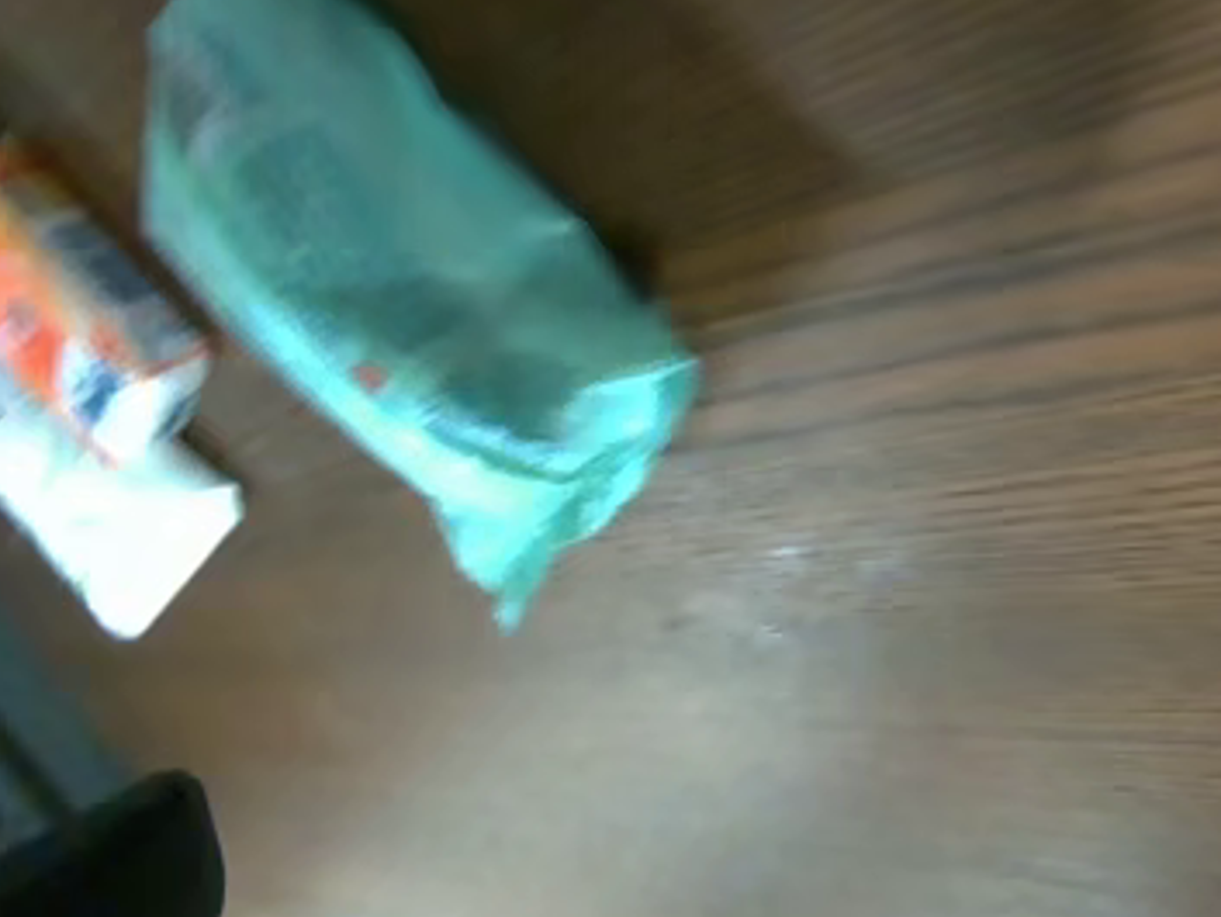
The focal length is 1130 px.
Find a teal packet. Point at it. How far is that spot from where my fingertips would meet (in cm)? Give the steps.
Where the fingertips would meet: pixel (769, 837), depth ≈ 9.5 cm
Teal packet: pixel (361, 237), depth ≈ 17.5 cm
Forward = object depth - fingertip depth = 17.5 - 9.5 = 8.0 cm
Right of the fingertips ≈ -6.4 cm
Down from the fingertips ≈ -6.4 cm
Distance = sqrt(forward^2 + right^2 + down^2) = sqrt(8.0^2 + (-6.4)^2 + (-6.4)^2) = 12.1 cm
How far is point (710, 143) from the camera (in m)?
0.175
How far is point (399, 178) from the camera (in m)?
0.178
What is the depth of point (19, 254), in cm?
27.6
